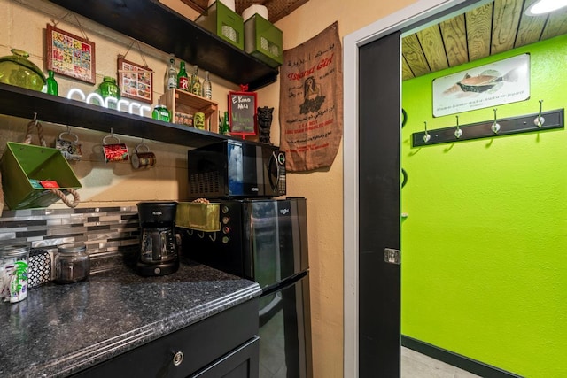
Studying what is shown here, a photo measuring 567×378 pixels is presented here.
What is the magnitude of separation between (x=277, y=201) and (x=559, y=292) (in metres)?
1.86

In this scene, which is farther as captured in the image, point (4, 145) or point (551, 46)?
point (551, 46)

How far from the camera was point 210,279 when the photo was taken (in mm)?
986

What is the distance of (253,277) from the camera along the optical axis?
1.02m

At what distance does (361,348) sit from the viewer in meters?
1.24

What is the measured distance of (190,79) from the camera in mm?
1427

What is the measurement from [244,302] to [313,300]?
70cm

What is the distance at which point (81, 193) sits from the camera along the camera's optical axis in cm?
107

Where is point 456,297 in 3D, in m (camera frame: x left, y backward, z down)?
(-1.35, -1.83, 0.85)

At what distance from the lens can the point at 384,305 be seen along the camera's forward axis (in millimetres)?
1169

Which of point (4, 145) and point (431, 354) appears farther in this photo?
point (431, 354)

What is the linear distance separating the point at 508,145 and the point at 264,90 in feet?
5.89

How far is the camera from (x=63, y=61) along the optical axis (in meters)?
1.02

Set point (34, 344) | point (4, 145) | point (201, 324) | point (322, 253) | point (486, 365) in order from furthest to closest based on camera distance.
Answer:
point (486, 365) → point (322, 253) → point (4, 145) → point (201, 324) → point (34, 344)

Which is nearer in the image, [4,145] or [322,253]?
[4,145]

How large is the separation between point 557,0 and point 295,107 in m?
1.42

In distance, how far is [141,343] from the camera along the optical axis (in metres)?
0.60

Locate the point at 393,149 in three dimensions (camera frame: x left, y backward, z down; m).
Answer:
(-0.55, -1.16, -0.20)

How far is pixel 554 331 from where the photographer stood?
4.83ft

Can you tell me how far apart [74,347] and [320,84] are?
1485 mm

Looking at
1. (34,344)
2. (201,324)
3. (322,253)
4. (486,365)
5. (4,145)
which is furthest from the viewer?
(486,365)

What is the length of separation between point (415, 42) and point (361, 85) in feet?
2.41

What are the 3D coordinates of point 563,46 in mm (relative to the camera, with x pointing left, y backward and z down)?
(-1798, -1509, -918)
